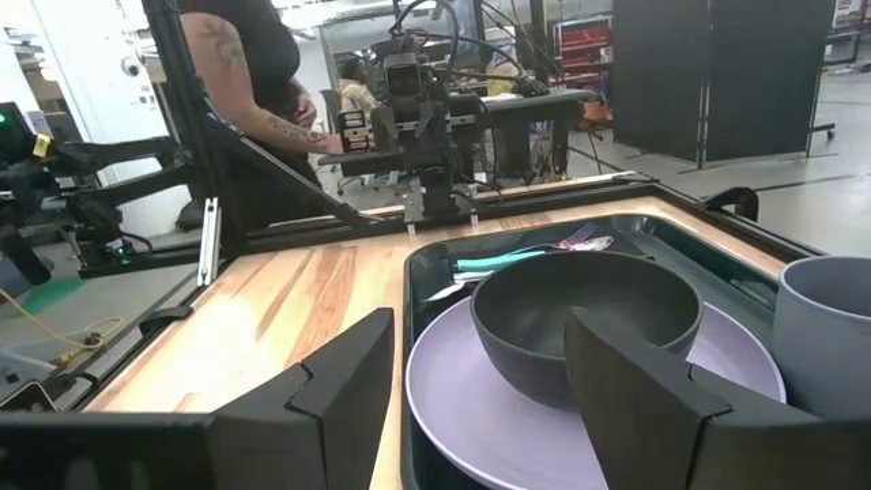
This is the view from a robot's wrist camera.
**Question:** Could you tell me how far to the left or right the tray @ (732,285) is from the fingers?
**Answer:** Right by 28.9 cm

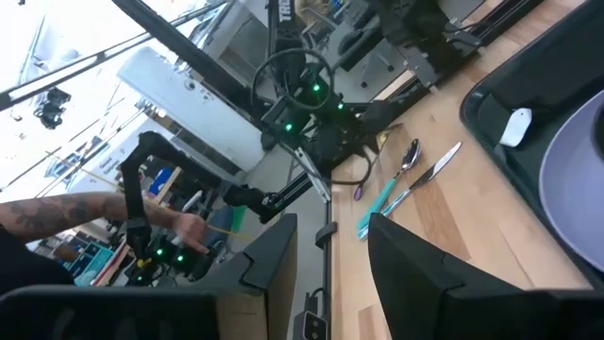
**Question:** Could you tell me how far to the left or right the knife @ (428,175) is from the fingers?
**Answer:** Right by 19.3 cm

